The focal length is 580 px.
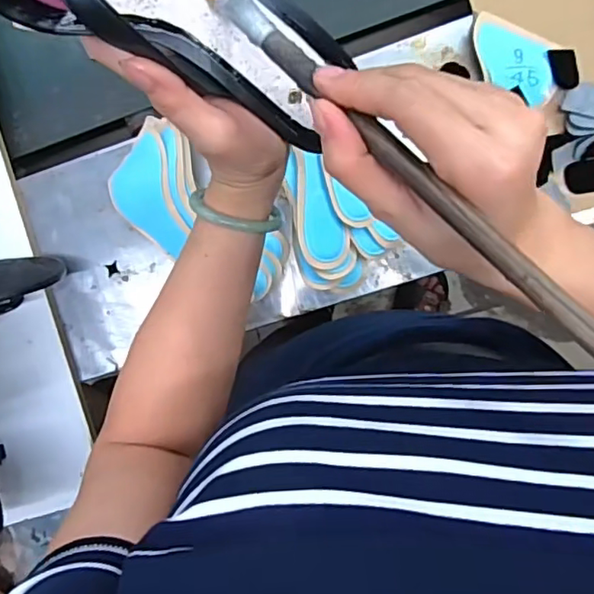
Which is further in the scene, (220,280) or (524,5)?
(524,5)

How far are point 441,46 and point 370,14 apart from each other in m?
0.089

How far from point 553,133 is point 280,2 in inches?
14.58

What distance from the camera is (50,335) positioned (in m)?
0.581

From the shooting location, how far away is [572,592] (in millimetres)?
193

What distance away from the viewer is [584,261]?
0.284 m

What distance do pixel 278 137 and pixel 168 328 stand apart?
135 mm

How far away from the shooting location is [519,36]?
0.546 meters

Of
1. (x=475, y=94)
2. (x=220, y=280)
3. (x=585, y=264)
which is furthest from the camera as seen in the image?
(x=220, y=280)

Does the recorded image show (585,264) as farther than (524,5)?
No

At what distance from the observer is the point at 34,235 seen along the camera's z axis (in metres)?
0.581

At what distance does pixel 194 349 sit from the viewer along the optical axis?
0.360 m

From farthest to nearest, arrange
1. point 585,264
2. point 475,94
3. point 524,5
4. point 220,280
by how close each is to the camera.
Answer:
point 524,5
point 220,280
point 585,264
point 475,94

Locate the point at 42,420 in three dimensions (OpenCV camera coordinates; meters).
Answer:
(-0.271, 0.127, 0.599)

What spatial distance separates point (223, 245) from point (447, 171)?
6.24 inches

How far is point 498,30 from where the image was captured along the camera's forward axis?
545 millimetres

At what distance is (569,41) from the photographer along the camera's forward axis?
1.819 ft

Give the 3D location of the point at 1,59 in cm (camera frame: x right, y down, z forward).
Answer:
(-32.3, -26.0, 57.1)

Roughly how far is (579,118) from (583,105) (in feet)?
0.042

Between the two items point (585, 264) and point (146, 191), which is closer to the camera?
point (585, 264)

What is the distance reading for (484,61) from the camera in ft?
1.778

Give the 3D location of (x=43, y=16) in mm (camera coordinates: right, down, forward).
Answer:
(-121, -134, 249)

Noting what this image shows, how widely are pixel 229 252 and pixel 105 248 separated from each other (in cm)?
29.1
